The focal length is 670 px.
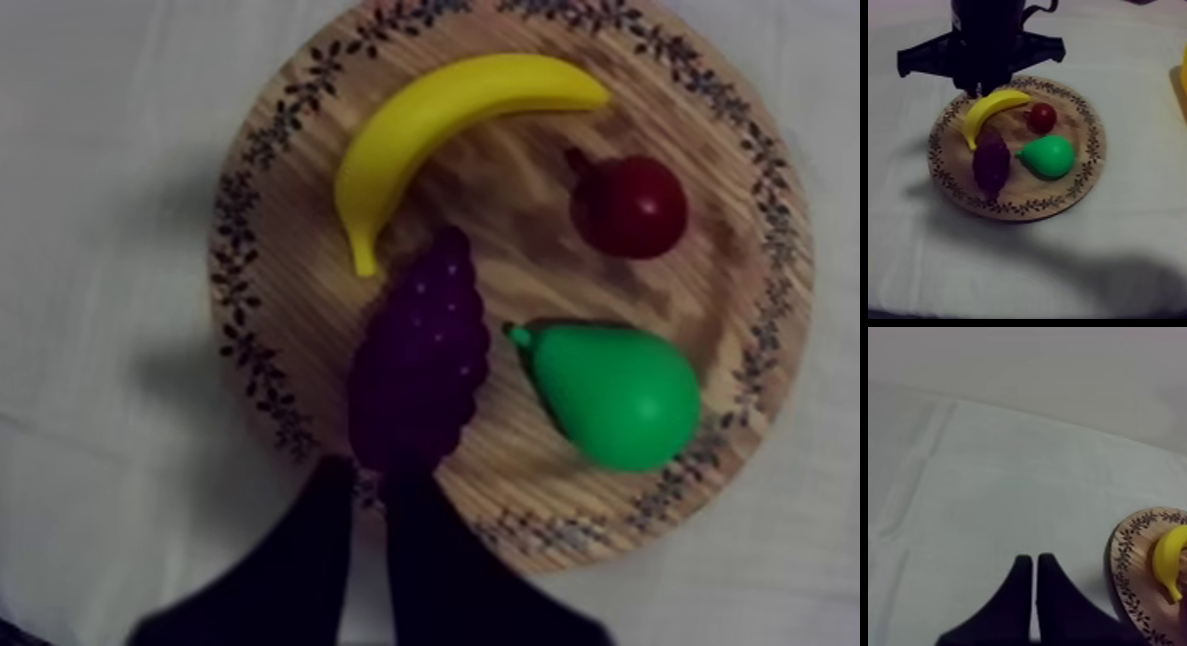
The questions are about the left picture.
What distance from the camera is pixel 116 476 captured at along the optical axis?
32.4cm

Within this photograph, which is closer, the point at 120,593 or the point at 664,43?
the point at 664,43

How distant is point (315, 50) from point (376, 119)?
0.056m

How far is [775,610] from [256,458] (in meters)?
0.297

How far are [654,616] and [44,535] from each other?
34.4cm

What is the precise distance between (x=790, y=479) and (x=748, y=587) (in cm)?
6.2

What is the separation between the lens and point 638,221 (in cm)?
27.3

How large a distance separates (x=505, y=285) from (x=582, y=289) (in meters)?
0.037

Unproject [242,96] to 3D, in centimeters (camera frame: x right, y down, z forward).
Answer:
(-9.4, -11.5, 31.6)

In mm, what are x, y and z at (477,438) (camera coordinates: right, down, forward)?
(23, 55, 314)

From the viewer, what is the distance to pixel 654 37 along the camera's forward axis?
11.66 inches

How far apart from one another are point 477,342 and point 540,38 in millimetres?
150

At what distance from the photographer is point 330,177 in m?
0.312

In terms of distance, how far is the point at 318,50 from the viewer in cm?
30.0

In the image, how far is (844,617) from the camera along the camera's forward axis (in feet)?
1.027

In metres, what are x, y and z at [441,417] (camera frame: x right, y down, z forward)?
(0.005, 0.038, 0.271)

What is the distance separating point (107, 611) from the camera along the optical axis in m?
0.325

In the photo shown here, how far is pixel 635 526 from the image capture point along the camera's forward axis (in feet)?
1.004

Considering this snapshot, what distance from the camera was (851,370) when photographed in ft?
1.019
